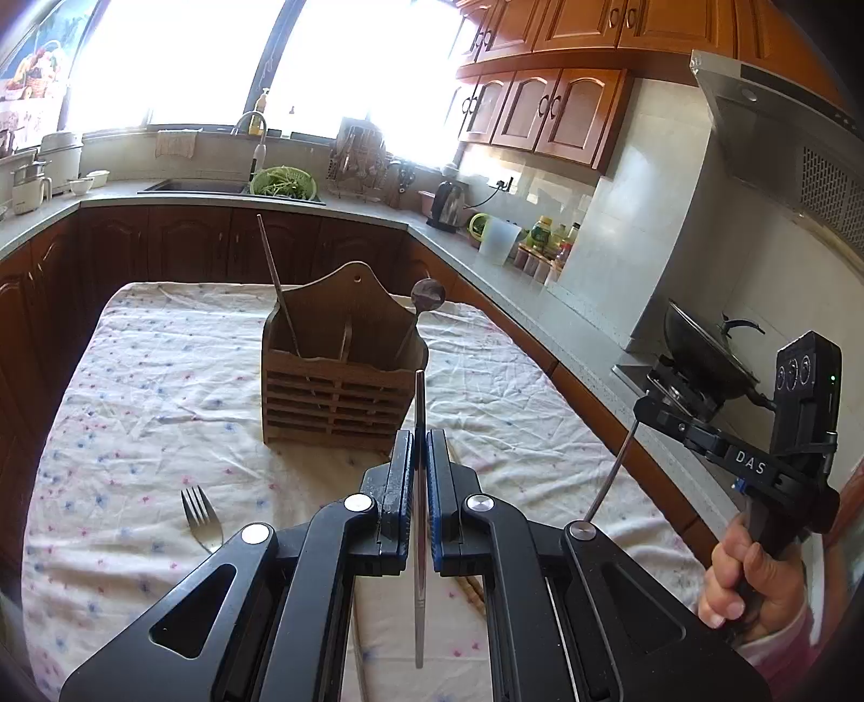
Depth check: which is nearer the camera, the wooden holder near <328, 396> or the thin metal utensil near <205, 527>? thin metal utensil
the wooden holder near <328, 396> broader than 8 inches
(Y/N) N.
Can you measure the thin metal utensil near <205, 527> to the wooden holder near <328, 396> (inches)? 6.7
